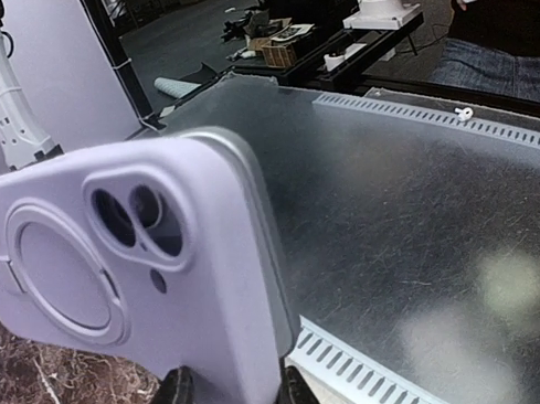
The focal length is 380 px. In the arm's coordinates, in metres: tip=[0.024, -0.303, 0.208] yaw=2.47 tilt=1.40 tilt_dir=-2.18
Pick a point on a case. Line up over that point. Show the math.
Case: pixel (134, 280)
Spot straight below the gripper: (233, 383)
Offset right in the image ≈ -0.015 m
Offset up in the image ≈ 0.016 m
Image right, in the arm's axes = (cos(yaw), sin(yaw)) = (cos(2.47), sin(2.47)) = (-0.783, 0.622)
Image up, in the arm's axes = (-sin(yaw), cos(yaw)) = (-0.622, -0.783)
Move = offset right * image right + offset up * image up = -0.015 * (-0.783, 0.622) + 0.016 * (-0.622, -0.783) = (0.002, -0.022) m
Goal = tip + move = (0.024, -0.303) + (0.002, -0.022) = (0.026, -0.325) m
Length of the move = sqrt(0.002^2 + (-0.022)^2) = 0.022 m
Lined up to begin with (within 0.02 m)? 0.022 >= 0.02, so no
